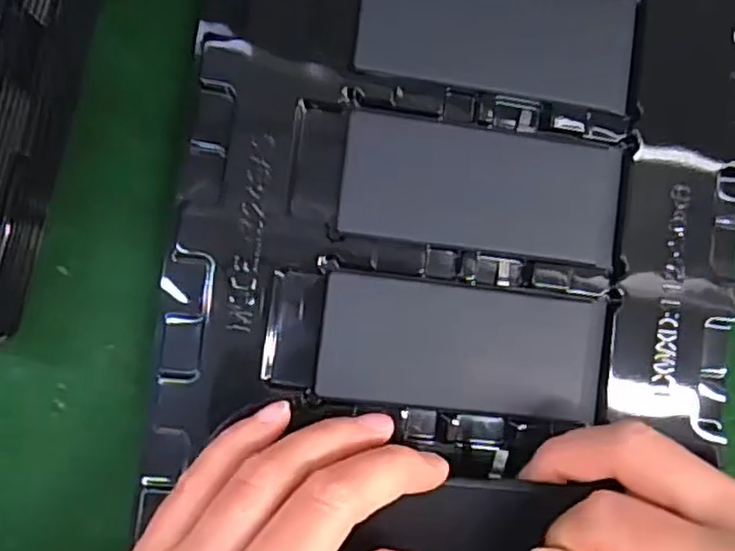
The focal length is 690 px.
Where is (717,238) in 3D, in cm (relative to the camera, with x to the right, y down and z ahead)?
(14.3, -1.5, 27.0)

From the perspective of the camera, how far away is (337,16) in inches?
10.36

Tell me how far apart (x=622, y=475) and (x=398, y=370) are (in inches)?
3.54

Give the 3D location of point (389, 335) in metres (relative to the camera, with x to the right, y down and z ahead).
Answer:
(0.009, 0.023, 0.266)

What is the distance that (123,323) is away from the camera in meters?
0.273

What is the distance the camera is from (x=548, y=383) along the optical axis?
26.3 centimetres

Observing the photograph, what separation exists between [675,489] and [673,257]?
96mm

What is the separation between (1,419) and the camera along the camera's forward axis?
10.62 inches

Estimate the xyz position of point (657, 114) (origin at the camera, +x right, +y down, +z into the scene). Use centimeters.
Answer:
(11.5, -6.4, 26.6)

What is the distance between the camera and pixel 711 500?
20.1 centimetres

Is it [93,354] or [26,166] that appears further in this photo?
[93,354]

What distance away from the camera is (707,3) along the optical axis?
0.881 ft

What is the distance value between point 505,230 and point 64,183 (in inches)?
6.66

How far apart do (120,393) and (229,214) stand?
0.082 metres

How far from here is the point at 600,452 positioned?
22.3 cm

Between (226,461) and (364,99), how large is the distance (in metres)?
0.139

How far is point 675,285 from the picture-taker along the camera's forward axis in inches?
10.30

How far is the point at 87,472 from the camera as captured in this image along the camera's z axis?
0.269 m

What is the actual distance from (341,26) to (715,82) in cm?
15.0
